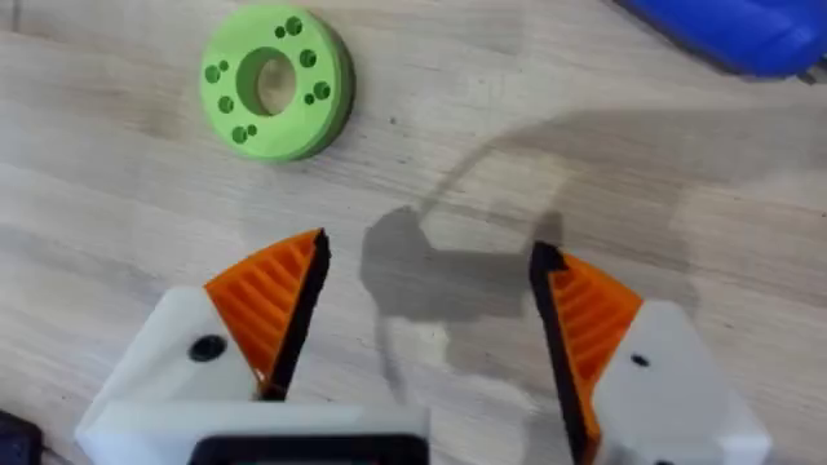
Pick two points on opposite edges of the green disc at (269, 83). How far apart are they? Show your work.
Physical size ~ 9.0 cm
Endpoints: (200, 83), (353, 83)
Apparent size = 353 - 200 = 153 px
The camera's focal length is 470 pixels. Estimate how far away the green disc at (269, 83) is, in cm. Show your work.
Depth = focal length * physical size / apparent size = 470 * 9.0 / 153 = 27.6 cm
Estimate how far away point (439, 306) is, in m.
0.279
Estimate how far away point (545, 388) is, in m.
0.270
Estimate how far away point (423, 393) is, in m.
0.288
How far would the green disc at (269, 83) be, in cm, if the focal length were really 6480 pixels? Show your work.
Depth = focal length * physical size / apparent size = 6480 * 9.0 / 153 = 381.2 cm
